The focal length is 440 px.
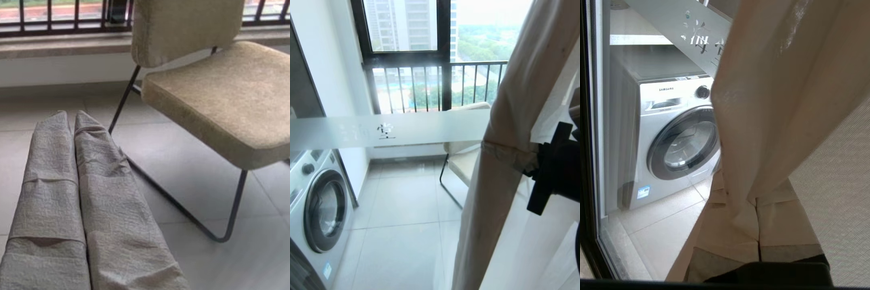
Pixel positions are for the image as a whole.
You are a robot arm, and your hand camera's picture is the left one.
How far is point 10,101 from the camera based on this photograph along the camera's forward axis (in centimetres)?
203.6

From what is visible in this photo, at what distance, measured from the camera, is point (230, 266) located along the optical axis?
151.3cm

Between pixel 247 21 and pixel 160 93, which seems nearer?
pixel 160 93

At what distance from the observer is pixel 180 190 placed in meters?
1.757

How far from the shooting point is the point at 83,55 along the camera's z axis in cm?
203.2

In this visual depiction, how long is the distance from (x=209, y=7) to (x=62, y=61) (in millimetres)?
671

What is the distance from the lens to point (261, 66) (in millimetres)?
1777

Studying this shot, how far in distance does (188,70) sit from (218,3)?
273mm

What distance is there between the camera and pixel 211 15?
176.2 cm

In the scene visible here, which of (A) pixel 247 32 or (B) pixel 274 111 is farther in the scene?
(A) pixel 247 32

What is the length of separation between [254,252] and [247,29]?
3.829 feet

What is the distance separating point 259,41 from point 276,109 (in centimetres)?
80.1

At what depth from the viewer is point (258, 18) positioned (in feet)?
7.630

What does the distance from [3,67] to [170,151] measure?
0.825 meters

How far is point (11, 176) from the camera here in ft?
5.447

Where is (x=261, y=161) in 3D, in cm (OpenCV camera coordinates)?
(31.2, 5.1, 137.4)

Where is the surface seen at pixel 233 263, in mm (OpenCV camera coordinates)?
(270, 383, 1525)

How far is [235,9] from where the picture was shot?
184.8 centimetres

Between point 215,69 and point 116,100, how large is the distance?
1.860 ft

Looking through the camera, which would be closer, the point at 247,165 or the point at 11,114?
the point at 247,165

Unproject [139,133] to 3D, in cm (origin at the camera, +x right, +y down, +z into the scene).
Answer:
(-3.5, -4.3, 198.0)
